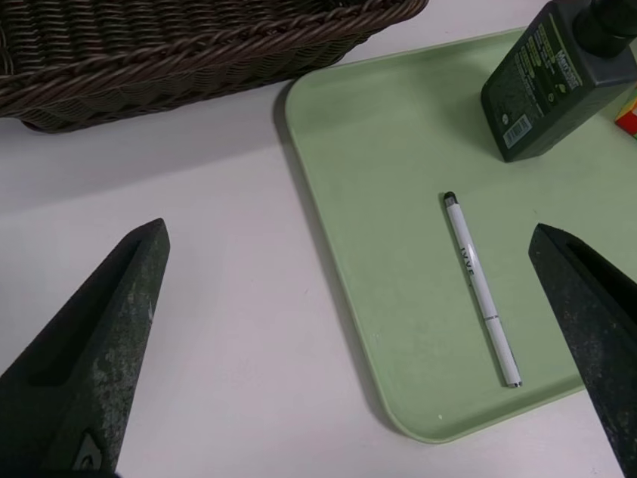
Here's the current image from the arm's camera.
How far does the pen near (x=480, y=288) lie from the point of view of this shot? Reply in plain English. 0.331 metres or so.
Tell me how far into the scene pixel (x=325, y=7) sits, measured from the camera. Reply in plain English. Its depth is about 0.379 metres.
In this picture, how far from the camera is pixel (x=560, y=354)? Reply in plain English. Somewhere near 0.330 metres.
